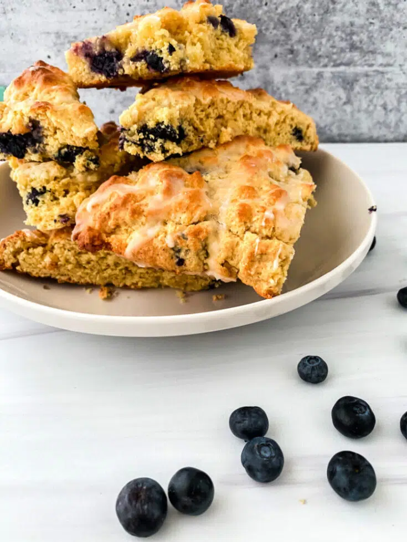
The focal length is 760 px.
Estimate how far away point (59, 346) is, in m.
0.301
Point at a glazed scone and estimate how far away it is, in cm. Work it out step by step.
Location: (205, 214)
Edge pixels: (76, 222), (307, 207)
Apparent size = sqrt((307 - 76)^2 + (222 - 207)^2) = 231 px
Real size: about 9.0 cm
Depth = focal length * real size / apparent size = 760 * 9.0 / 231 = 29.6 cm
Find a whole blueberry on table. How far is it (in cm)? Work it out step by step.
Location: (142, 507)
Edge pixels: (139, 536), (144, 478)
Apparent size = sqrt((144 - 139)^2 + (536 - 478)^2) = 58 px
Real size: about 1.8 cm
Depth = focal length * real size / apparent size = 760 * 1.8 / 58 = 23.6 cm
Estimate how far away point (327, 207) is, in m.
0.365
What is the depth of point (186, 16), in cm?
31.5
